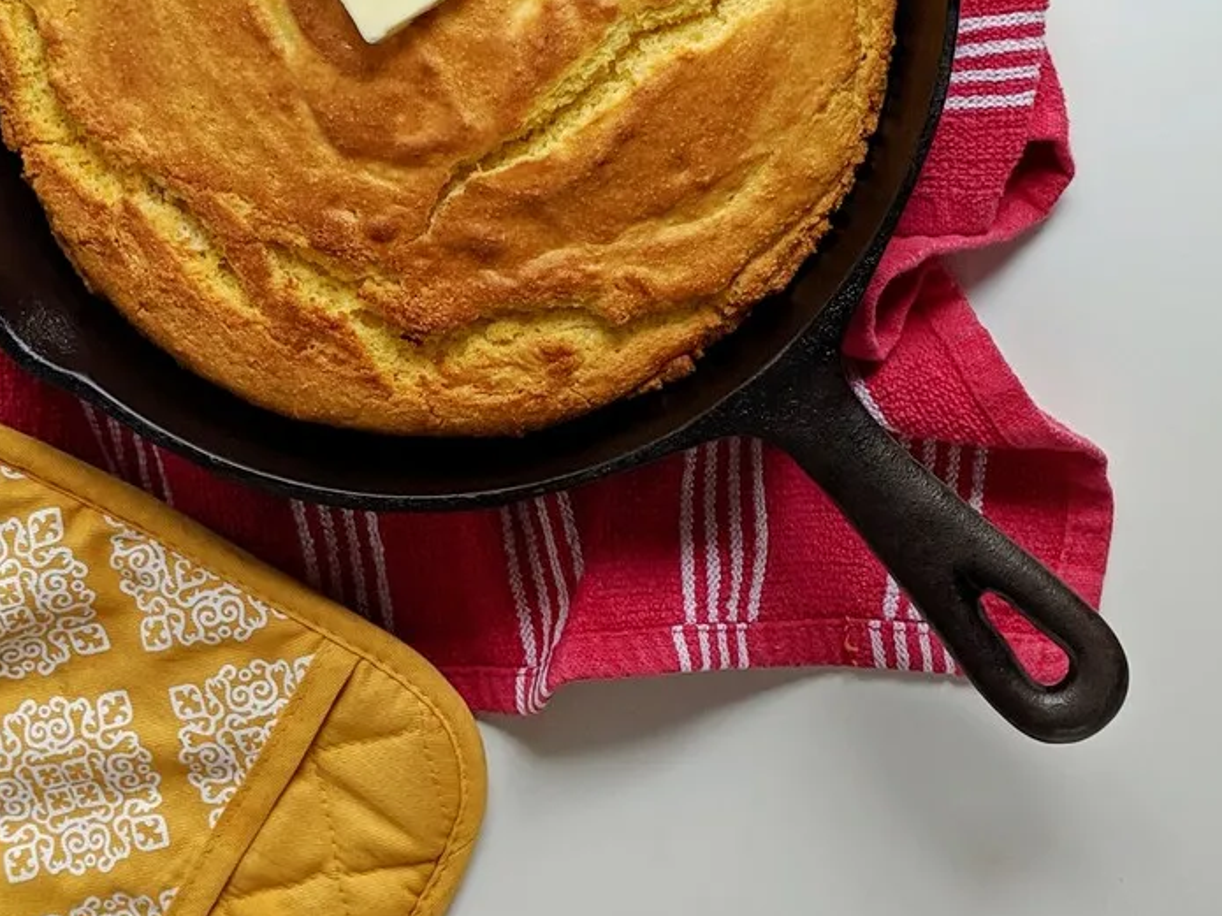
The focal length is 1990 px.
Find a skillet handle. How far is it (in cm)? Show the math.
Position in the image: (948, 554)
Opposite edges: (779, 382), (1105, 723)
Apparent size = √((1105 − 779)² + (723 − 382)²) = 472 px
True size ≈ 11.8 cm
Depth = focal length × true size ÷ apparent size = 1990 × 11.8 ÷ 472 = 49.8 cm
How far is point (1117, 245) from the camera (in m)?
0.581
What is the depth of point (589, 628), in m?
0.580
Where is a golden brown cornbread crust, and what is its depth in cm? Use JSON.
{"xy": [524, 81], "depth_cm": 47.2}
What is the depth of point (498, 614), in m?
0.588
